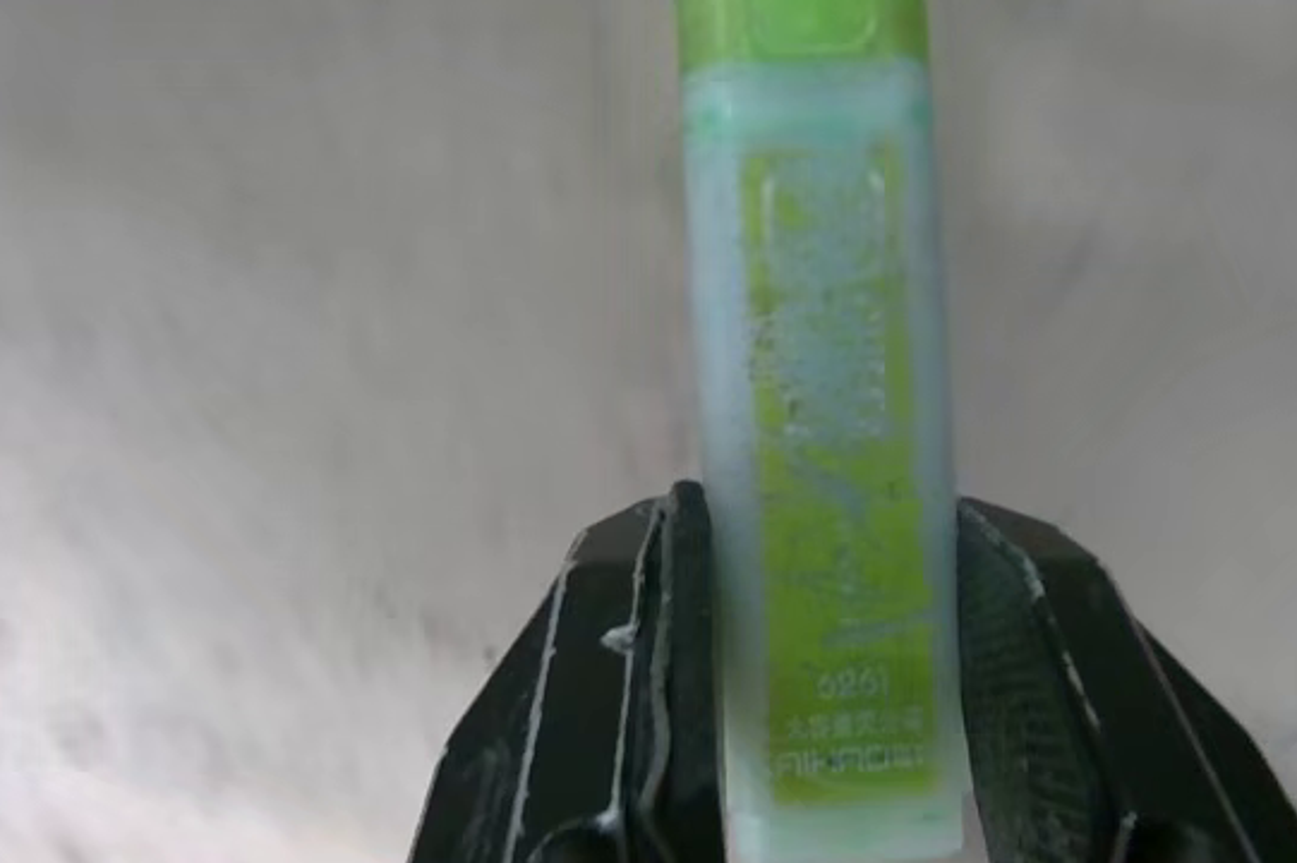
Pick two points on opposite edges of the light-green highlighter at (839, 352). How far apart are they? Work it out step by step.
Real size ≈ 2.2 cm
Endpoints: (697, 360), (944, 347)
Size in the image = √((944 - 697)² + (360 - 347)²) = 247 px
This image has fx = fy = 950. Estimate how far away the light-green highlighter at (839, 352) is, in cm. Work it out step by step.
Distance from the camera = focal length · real size / size in the image = 950 · 2.2 / 247 = 8.5 cm
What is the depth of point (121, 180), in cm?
9.9
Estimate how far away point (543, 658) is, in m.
0.067
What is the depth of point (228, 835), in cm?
10.0
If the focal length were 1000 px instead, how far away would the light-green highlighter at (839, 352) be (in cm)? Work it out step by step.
Distance from the camera = focal length · real size / size in the image = 1000 · 2.2 / 247 = 8.9 cm
